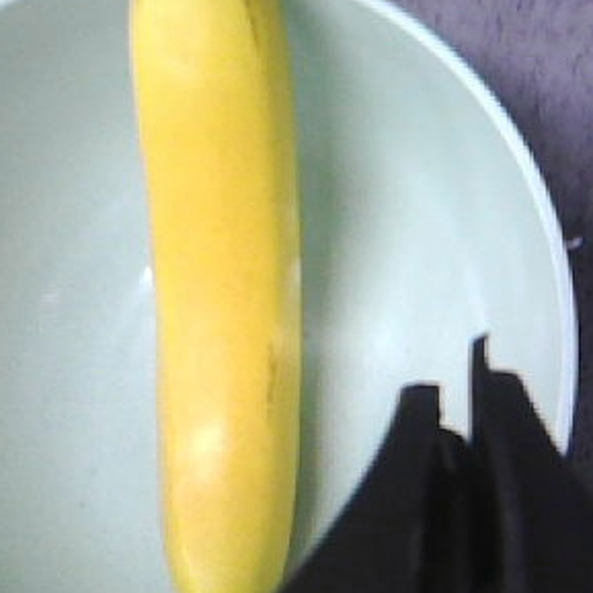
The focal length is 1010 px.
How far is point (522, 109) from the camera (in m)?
0.345
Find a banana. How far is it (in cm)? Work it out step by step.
Position in the image: (212, 66)
Opposite edges: (154, 281), (298, 271)
Span in the image = sqrt((298 - 154)^2 + (281 - 271)^2) = 144 px
Physical span: about 3.6 cm
Distance = focal length * physical span / span in the image = 1010 * 3.6 / 144 = 25.2 cm
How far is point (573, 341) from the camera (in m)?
0.222
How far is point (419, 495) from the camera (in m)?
0.087
